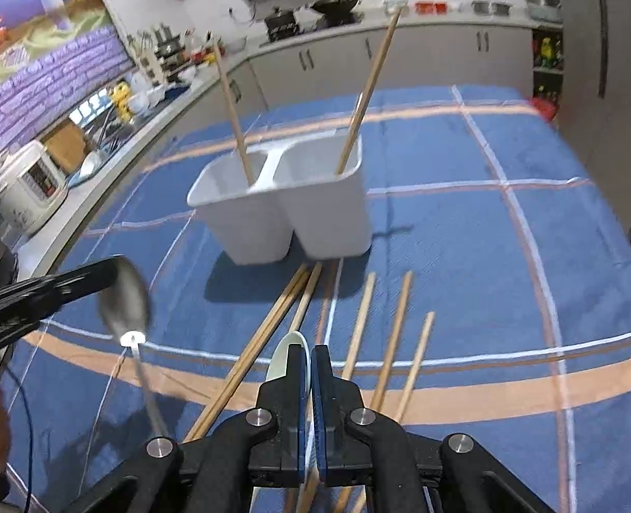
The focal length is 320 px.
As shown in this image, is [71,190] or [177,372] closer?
[177,372]

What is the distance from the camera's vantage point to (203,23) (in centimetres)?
205.1

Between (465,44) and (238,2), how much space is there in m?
1.765

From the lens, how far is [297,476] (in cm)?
6.5

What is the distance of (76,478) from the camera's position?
186 millimetres

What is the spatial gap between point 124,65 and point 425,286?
83.56 inches

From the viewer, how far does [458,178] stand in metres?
0.328

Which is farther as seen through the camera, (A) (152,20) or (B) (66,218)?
(A) (152,20)

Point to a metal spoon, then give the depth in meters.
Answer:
(127, 301), 0.187 meters

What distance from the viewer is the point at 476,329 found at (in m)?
0.211

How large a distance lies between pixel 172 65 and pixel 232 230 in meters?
2.083

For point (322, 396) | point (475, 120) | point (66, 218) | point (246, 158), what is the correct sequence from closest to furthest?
1. point (322, 396)
2. point (246, 158)
3. point (475, 120)
4. point (66, 218)

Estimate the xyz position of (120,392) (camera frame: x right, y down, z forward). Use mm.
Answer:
(-192, 133, 249)

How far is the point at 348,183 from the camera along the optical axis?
0.227 m

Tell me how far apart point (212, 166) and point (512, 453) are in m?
0.351

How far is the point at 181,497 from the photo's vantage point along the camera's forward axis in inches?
2.10

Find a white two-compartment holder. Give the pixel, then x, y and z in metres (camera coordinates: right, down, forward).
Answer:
[286,208], at (-0.023, -0.039, 0.252)

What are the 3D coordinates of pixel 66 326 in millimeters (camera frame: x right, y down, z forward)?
(-352, 96, 339)

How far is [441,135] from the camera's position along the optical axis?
0.397m
